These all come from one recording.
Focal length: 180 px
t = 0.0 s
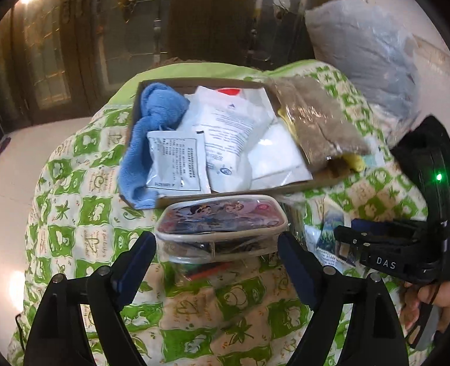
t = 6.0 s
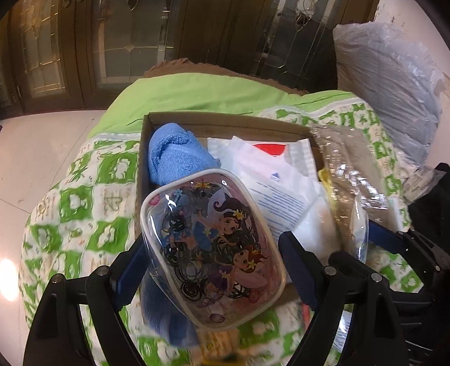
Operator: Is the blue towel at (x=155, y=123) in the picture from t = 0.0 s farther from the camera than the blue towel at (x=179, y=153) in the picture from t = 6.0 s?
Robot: Yes.
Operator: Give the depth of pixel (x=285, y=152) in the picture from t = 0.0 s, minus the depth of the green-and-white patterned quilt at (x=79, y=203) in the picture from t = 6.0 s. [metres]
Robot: 0.081 metres.
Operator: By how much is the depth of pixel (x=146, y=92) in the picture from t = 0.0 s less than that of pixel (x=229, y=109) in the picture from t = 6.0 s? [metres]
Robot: 0.082 metres.
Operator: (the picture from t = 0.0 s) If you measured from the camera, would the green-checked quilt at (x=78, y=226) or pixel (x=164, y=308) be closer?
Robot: Pixel (x=164, y=308).
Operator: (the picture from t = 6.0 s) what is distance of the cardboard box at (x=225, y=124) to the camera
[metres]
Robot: Approx. 0.215 metres.
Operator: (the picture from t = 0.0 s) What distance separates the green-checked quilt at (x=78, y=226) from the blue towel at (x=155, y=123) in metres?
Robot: Approx. 0.150 metres.
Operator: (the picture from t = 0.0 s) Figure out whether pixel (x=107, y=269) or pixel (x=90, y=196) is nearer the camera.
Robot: Pixel (x=107, y=269).
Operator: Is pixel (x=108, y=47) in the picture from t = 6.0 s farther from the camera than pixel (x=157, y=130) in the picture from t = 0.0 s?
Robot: Yes.
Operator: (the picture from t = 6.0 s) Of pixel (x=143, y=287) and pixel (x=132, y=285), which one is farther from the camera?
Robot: Pixel (x=143, y=287).
